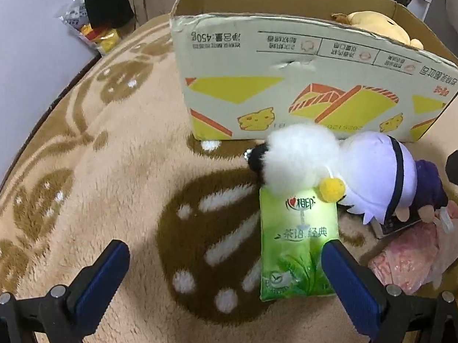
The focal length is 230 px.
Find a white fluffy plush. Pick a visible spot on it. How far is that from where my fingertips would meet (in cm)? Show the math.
Where the fingertips would meet: pixel (225, 235), depth: about 13.1 cm
White fluffy plush: pixel (299, 161), depth: about 13.4 cm
Forward = object depth - fingertip depth = 13.4 - 13.1 = 0.3 cm
Right of the fingertips: about 4.5 cm
Down from the fingertips: about -4.4 cm
Distance = sqrt(forward^2 + right^2 + down^2) = sqrt(0.3^2 + 4.5^2 + (-4.4)^2) = 6.3 cm
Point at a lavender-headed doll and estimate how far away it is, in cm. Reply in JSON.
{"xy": [384, 175], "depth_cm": 11.9}
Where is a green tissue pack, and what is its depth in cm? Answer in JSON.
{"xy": [295, 245], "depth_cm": 13.3}
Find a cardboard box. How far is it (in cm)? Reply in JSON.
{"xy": [303, 98], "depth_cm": 14.6}
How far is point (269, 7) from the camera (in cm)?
19.8
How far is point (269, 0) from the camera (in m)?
0.189
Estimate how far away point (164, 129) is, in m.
0.205
